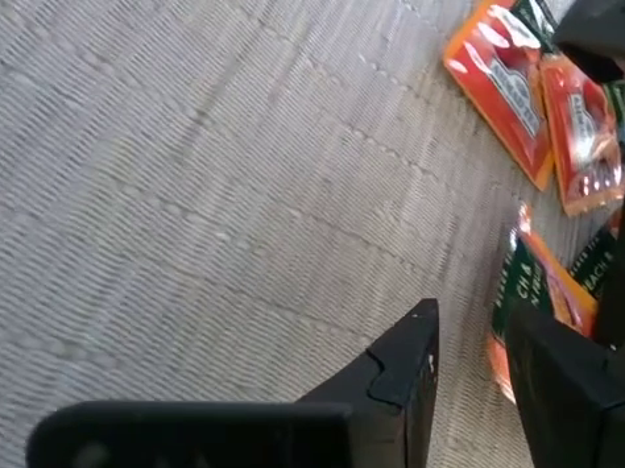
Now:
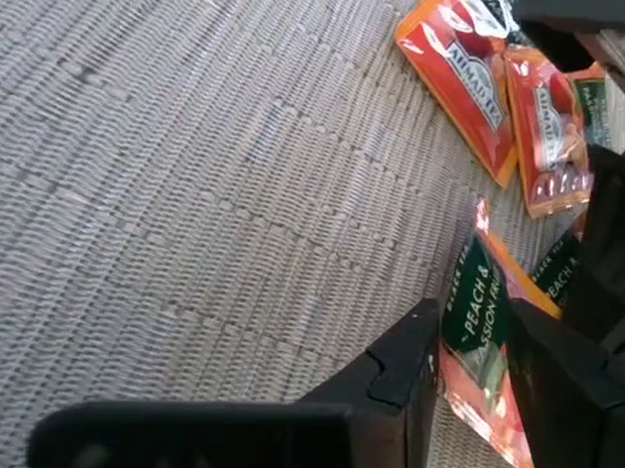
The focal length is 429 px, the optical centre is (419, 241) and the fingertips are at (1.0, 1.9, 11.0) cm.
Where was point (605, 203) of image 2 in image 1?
out of view
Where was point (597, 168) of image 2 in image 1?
out of view
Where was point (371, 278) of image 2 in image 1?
[429, 278]
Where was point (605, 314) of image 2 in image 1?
out of view
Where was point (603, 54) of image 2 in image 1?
out of view
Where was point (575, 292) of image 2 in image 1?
[609, 286]
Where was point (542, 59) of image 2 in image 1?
[575, 67]
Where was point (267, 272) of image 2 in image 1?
[346, 276]
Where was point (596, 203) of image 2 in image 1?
out of view
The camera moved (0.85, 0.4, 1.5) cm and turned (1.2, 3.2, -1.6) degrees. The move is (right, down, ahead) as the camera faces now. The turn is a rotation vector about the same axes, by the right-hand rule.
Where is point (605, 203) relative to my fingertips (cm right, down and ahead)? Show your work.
Match in image 1: out of view, so can't triangulate
Depth by eye ≈ 14.7 cm
Right of the camera = (x − centre x) × depth / focal length = (605 − 419) × 14.7 / 429 = 6.4 cm
Down from the camera = (y − centre y) × depth / focal length = (203 − 241) × 14.7 / 429 = -1.3 cm
Offset = (right, down, depth) − fingertips = (6.4, -1.3, 14.7) − (1.0, 1.9, 11.0) = (5.4, -3.2, 3.7) cm
Would the fingertips close on that exact spot? no
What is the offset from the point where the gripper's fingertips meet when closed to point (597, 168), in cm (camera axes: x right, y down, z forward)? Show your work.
Match in image 1: out of view, so can't triangulate
Depth by eye ≈ 14.8 cm
Right of the camera = (x − centre x) × depth / focal length = (597 − 419) × 14.8 / 429 = 6.1 cm
Down from the camera = (y − centre y) × depth / focal length = (168 − 241) × 14.8 / 429 = -2.5 cm
Offset = (right, down, depth) − fingertips = (6.1, -2.5, 14.8) − (1.0, 1.9, 11.0) = (5.1, -4.4, 3.8) cm
Would the fingertips close on that exact spot? no
